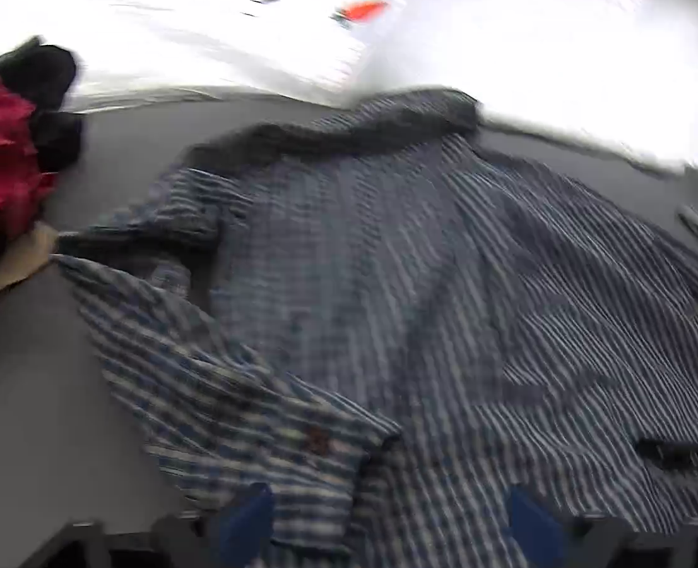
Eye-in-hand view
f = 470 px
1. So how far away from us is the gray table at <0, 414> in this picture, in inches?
9.5in.
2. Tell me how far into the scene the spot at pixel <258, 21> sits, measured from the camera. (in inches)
21.3in.
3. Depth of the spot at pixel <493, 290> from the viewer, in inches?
15.1in.
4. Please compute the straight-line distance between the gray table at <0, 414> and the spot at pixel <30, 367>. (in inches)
1.6in.
